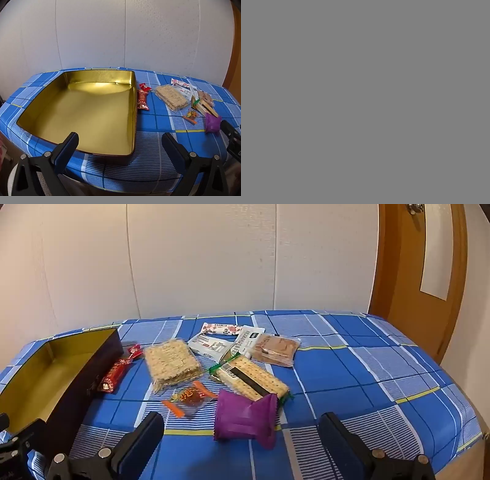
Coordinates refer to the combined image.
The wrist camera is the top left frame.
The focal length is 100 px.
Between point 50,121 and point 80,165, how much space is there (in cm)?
15.1

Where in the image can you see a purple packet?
[212,124]

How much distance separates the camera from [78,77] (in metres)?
0.359

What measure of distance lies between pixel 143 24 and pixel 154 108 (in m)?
0.391

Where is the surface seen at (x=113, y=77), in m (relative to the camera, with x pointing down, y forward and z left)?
(-0.072, 0.352, 0.025)

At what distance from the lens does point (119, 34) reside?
1.353 feet

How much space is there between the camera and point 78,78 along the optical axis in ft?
1.190

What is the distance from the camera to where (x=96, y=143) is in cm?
18.0

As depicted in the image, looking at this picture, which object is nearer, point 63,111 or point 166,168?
point 166,168

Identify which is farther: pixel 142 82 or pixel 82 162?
pixel 142 82

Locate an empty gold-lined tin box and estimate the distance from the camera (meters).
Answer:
(82, 115), 0.239 meters

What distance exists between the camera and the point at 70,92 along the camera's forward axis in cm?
32.1

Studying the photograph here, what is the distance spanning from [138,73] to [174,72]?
9.02 inches

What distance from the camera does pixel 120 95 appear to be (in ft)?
1.004

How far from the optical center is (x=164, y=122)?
0.721 ft

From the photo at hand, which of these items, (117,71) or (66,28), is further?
(66,28)

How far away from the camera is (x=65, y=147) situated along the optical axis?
70 mm

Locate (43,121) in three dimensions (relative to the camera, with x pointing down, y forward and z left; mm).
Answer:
(64, 209, 216)

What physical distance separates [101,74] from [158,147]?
0.295 meters
